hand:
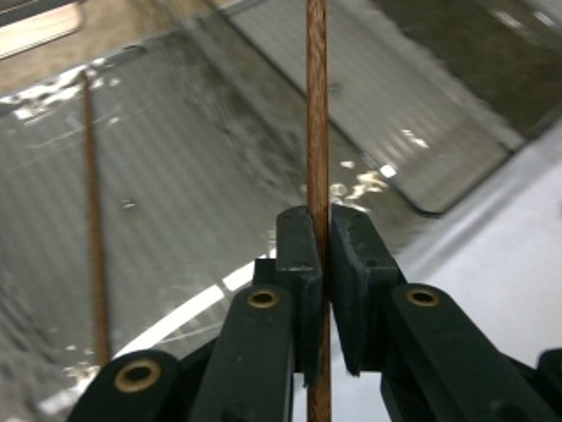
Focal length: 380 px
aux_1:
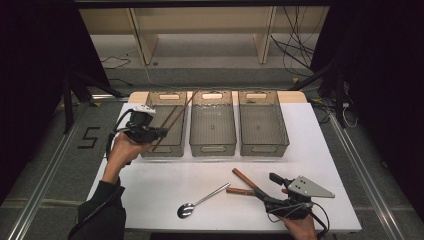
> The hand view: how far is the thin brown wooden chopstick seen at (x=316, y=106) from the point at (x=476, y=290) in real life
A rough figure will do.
202 millimeters
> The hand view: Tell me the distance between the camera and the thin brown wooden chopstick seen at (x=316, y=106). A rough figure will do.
95 millimeters
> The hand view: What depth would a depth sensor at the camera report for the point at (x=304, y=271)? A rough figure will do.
73 millimeters
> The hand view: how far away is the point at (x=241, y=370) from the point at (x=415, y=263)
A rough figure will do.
216 millimeters
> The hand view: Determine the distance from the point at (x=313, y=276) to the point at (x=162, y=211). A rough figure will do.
194 millimeters
